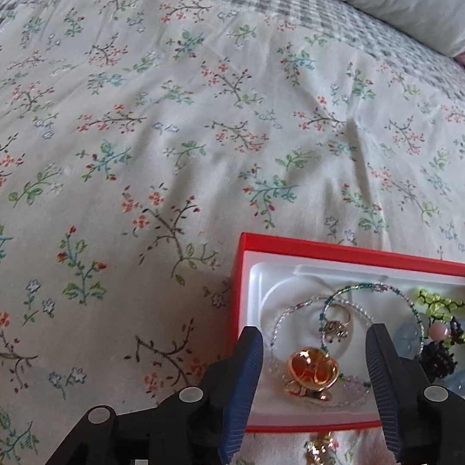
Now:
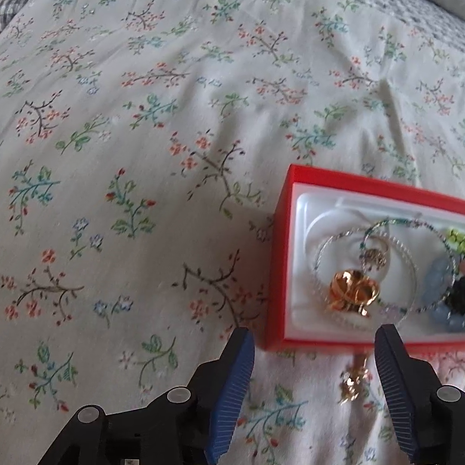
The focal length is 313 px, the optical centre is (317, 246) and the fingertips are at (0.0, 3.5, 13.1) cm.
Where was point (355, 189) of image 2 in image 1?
[313, 256]
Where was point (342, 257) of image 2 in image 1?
[301, 330]
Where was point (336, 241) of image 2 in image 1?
[294, 312]
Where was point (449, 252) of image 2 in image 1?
[417, 318]
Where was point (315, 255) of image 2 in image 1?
[271, 329]
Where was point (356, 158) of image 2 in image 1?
[318, 211]
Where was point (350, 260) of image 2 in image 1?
[309, 333]
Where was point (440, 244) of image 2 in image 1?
[407, 308]
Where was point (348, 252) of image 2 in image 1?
[307, 323]
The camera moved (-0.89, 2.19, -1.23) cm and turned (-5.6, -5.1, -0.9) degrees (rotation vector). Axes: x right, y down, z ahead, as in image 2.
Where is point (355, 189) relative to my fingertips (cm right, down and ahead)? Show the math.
Match in image 1: (313, 256)
Lens distortion: small
Corrected for the turn = (313, 256) rotated by (5.6, 5.1, 0.9) degrees = (341, 225)
Disparity in y = 225 - 189 = 36 px
Pixels from centre = 225 - 246 = -21 px
Depth = (focal length * move down - pixels from centre * move ahead) / disparity = (313 * 2.19 - (-21) * (-1.23)) / 36 = (685.47 - 25.83) / 36 = 659.64 / 36 = 18.3 cm
Right of the camera = (x - centre x) * depth / focal length = (355 - 317) * 18.3 / 313 = 2.2 cm
Down from the camera = (y - centre y) * depth / focal length = (189 - 246) * 18.3 / 313 = -3.3 cm
Offset = (right, down, depth) - fingertips = (2.2, -3.3, 18.3) - (0.0, 3.5, 13.1) = (2.2, -6.8, 5.2) cm
If I closed now, would that point be between the fingertips? no
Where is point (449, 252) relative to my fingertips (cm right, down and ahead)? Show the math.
Match in image 1: (417, 318)
Lens distortion: too large to triangulate
Depth by eye: about 17.9 cm
Right of the camera: about 8.0 cm
Down from the camera: about 0.4 cm
Offset = (right, down, depth) - fingertips = (8.0, 0.4, 17.9) - (0.0, 3.5, 13.1) = (8.0, -3.1, 4.8) cm
If I closed now, would that point be between the fingertips? no
